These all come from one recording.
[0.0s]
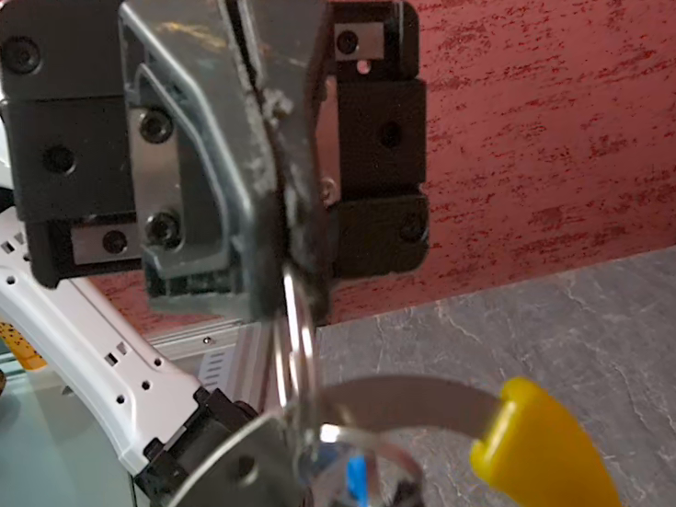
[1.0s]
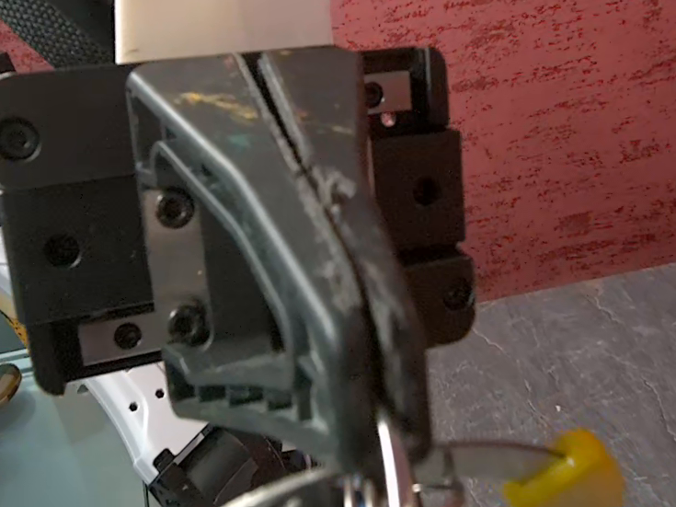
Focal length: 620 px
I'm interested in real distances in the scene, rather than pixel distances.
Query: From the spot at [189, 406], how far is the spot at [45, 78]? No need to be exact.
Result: 6 cm
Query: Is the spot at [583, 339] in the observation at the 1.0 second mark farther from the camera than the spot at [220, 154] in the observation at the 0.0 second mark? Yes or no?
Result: yes
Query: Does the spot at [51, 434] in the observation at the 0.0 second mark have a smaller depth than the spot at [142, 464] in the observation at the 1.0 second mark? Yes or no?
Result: no
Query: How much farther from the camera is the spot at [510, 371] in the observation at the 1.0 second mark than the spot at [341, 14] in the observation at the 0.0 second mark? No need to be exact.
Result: 46 cm
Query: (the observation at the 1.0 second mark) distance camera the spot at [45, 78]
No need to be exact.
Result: 11 cm
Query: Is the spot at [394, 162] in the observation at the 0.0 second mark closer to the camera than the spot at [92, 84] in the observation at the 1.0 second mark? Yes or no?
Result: no
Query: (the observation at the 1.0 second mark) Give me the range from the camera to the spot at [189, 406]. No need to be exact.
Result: 12 cm
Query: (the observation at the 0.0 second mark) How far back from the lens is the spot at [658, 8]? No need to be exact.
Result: 61 cm
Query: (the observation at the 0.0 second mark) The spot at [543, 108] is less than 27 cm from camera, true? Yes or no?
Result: no
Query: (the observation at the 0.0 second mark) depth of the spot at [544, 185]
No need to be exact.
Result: 71 cm
